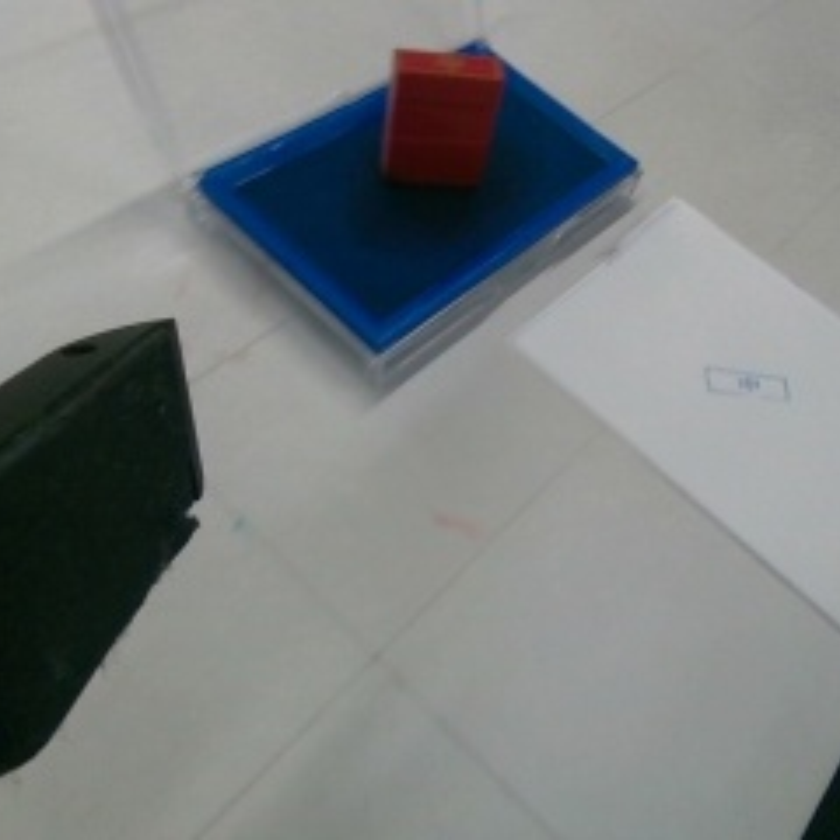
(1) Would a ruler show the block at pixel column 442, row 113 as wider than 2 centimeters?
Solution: yes
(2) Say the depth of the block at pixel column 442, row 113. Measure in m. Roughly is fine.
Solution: 0.23 meters
